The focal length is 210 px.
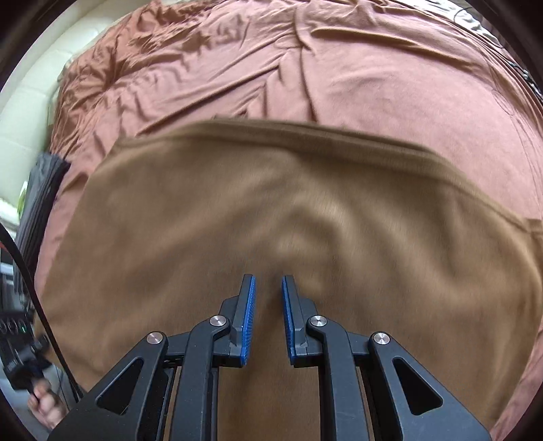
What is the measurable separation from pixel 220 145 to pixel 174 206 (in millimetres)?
65

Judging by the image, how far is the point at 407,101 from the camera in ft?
0.552

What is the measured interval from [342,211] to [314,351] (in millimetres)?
99

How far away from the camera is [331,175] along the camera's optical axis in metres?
0.154

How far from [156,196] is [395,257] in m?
0.194

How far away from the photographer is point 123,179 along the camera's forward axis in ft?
0.592

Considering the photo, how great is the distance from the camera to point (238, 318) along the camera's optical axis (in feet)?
0.284

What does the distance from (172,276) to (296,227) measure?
0.316 ft

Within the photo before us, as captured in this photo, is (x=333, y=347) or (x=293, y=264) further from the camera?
(x=293, y=264)

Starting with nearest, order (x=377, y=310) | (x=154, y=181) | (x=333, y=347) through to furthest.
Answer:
(x=333, y=347)
(x=377, y=310)
(x=154, y=181)

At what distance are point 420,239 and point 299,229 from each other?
89 mm

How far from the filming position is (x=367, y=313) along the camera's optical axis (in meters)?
0.122

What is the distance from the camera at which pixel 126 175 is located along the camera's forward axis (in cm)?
18.1

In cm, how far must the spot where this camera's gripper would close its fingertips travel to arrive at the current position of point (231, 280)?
3.0

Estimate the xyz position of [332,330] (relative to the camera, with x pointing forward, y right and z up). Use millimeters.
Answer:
(76, 24, -39)

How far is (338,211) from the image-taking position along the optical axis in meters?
0.144

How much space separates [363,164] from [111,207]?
231mm

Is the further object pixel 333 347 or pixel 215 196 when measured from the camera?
pixel 215 196

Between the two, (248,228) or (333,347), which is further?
(248,228)

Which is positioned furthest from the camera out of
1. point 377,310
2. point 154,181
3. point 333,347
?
point 154,181

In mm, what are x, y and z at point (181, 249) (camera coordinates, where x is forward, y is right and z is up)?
(153, -66, -15)

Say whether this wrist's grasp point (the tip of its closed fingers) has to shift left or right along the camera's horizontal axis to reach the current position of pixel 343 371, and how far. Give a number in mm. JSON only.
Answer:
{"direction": "right", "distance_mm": 22}

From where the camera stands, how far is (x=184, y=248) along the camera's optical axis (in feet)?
0.501

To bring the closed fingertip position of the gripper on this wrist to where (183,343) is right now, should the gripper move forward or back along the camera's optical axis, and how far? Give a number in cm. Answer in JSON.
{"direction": "back", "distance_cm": 5.6}

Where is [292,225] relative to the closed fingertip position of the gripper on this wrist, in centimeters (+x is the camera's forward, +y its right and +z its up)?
(1.6, 1.4, 3.9)

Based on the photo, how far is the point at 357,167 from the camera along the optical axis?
151 mm

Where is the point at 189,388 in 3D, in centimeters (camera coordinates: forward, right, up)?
(4.9, -2.3, -4.6)
